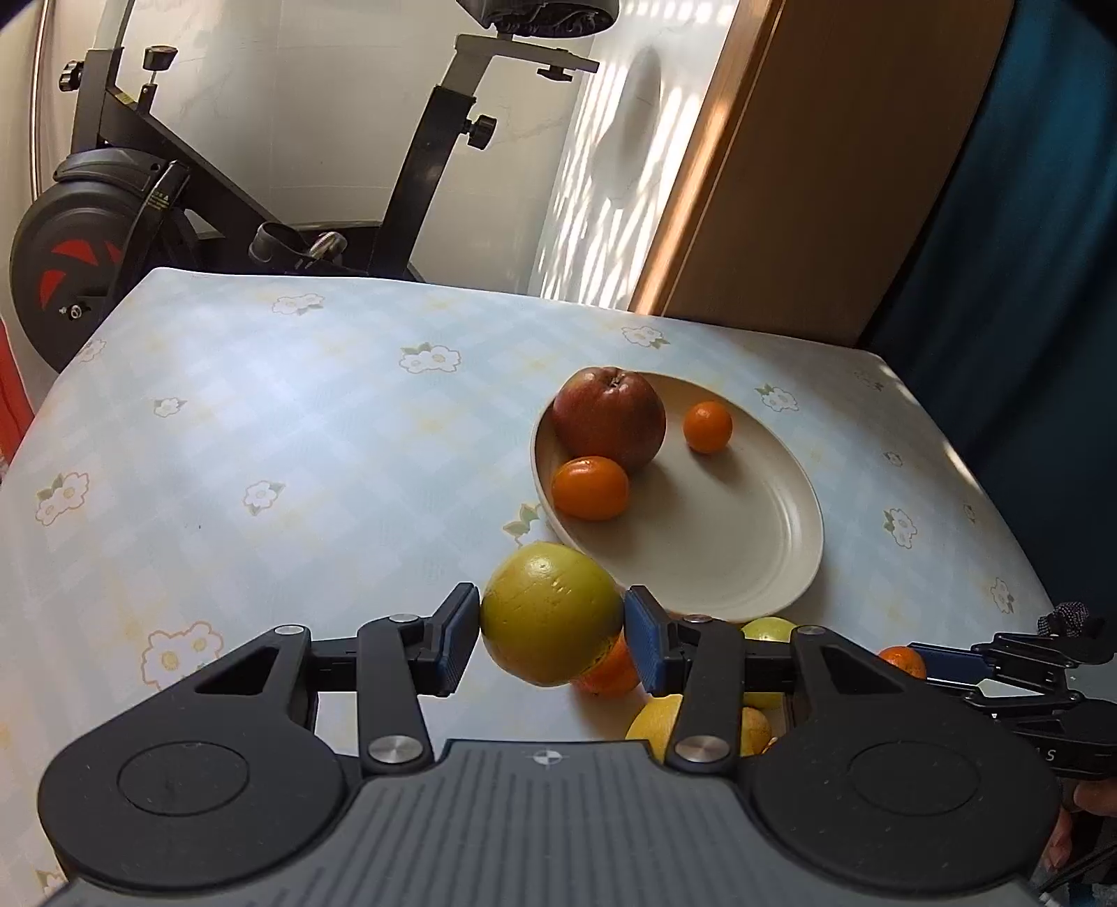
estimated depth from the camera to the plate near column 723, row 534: 314 mm
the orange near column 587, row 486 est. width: 42 mm
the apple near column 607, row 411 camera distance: 291 mm
